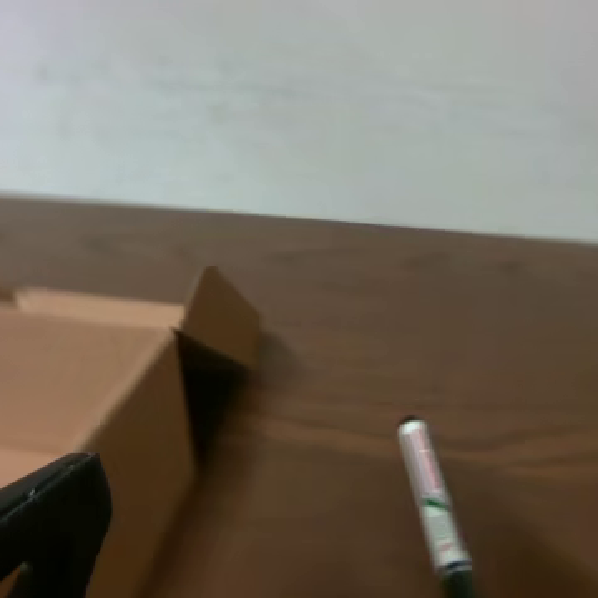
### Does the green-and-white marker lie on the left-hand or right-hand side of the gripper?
right

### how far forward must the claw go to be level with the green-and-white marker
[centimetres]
10.5

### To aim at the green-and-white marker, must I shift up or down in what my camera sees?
down

